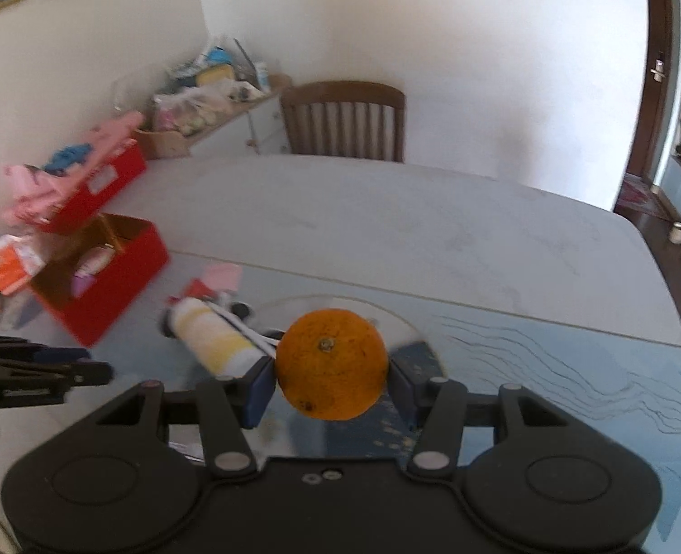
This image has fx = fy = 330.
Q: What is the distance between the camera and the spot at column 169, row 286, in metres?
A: 0.398 m
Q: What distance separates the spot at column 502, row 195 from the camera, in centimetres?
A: 47.3 cm
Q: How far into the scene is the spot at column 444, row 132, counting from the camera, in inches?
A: 42.5 in
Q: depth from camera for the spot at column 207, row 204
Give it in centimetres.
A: 53.9 cm
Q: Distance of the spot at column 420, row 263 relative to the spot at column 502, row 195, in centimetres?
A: 21.6 cm
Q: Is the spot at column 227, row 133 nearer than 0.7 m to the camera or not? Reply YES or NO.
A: NO
